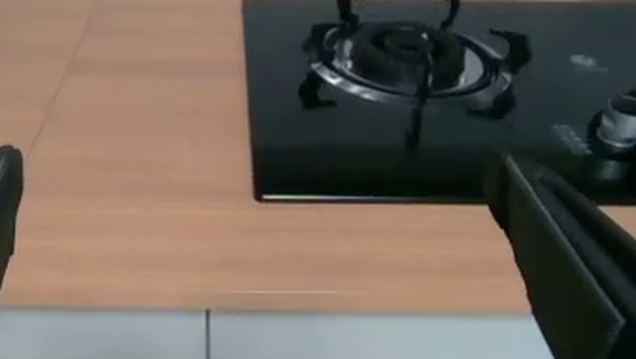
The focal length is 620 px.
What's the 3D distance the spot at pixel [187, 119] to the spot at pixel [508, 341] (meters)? Approx. 0.314 m.
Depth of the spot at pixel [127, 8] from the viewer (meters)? Approx. 0.715 m.
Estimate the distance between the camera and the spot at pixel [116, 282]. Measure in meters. Approx. 0.408 m.
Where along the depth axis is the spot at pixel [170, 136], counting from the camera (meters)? Approx. 0.522 m.
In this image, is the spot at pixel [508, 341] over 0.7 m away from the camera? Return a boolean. False
